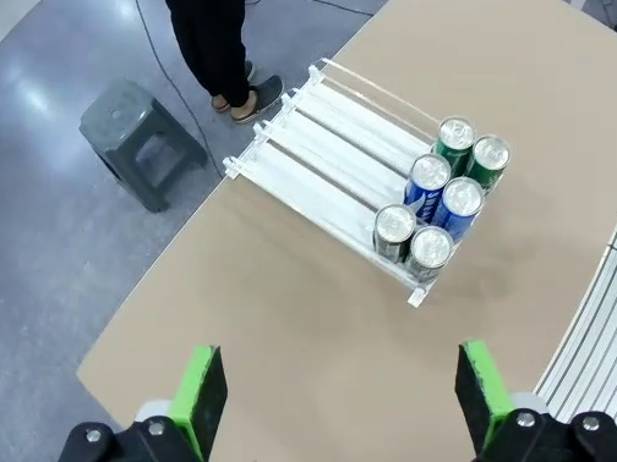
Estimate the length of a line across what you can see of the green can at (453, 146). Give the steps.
Physical size ≈ 4.7 cm
Endpoints: (436, 141), (470, 152)
Apparent size = sqrt((470 - 436)^2 + (152 - 141)^2) = 36 px
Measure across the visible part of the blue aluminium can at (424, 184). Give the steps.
Physical size ≈ 4.3 cm
Endpoints: (409, 178), (441, 192)
Apparent size = sqrt((441 - 409)^2 + (192 - 178)^2) = 35 px
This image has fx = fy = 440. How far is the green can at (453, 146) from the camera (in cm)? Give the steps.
Depth = focal length * physical size / apparent size = 440 * 4.7 / 36 = 57.4 cm
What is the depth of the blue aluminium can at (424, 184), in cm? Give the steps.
Depth = focal length * physical size / apparent size = 440 * 4.3 / 35 = 54.1 cm
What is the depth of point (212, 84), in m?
1.58
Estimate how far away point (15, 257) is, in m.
1.64
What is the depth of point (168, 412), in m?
0.10
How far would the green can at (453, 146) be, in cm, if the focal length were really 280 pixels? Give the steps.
Depth = focal length * physical size / apparent size = 280 * 4.7 / 36 = 36.6 cm
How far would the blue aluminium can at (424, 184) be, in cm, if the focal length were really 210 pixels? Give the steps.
Depth = focal length * physical size / apparent size = 210 * 4.3 / 35 = 25.8 cm
